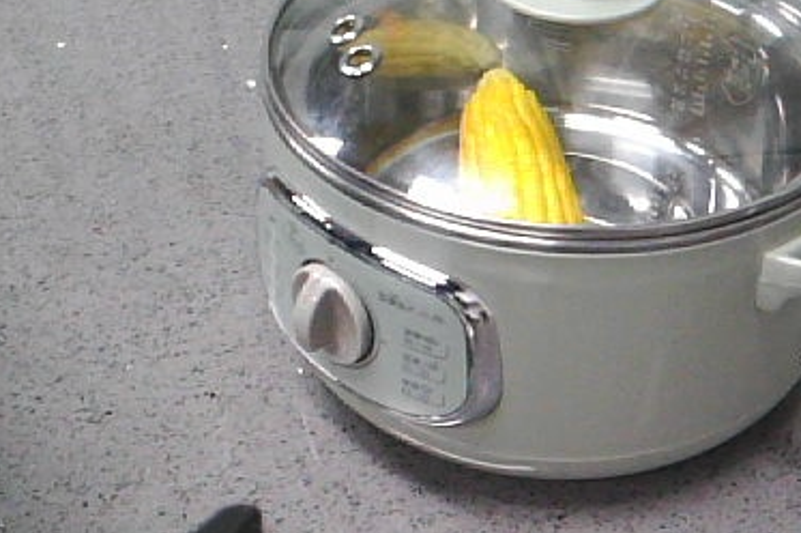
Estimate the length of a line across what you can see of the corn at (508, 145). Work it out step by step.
Physical span ~ 4.3 cm
Edges: (460, 145), (559, 145)
Span in the image = 559 - 460 = 99 px
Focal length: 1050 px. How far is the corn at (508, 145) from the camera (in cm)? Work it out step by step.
Distance = focal length * physical span / span in the image = 1050 * 4.3 / 99 = 45.6 cm
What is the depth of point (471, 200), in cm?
43.3
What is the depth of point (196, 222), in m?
0.553
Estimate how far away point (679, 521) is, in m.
0.421
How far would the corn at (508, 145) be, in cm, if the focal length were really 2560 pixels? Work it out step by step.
Distance = focal length * physical span / span in the image = 2560 * 4.3 / 99 = 111.2 cm
